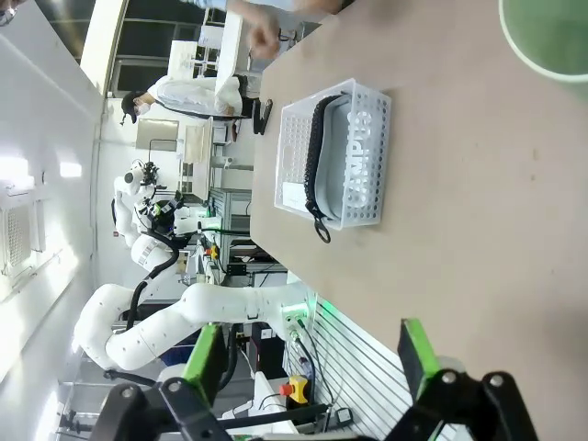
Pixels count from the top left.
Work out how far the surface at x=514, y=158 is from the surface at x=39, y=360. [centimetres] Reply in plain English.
Straight-line distance, the surface at x=514, y=158 to the surface at x=39, y=360: 382 centimetres.
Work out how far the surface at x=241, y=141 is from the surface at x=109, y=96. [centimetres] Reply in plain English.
Straight-line distance, the surface at x=241, y=141 to the surface at x=109, y=96: 263 centimetres.
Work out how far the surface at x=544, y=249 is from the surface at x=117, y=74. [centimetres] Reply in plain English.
Straight-line distance, the surface at x=544, y=249 to the surface at x=117, y=74: 662 centimetres.
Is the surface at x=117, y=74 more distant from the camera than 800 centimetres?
no
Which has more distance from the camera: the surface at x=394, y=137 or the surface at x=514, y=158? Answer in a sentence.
Between the surface at x=514, y=158 and the surface at x=394, y=137, the more distant from the lens is the surface at x=394, y=137.
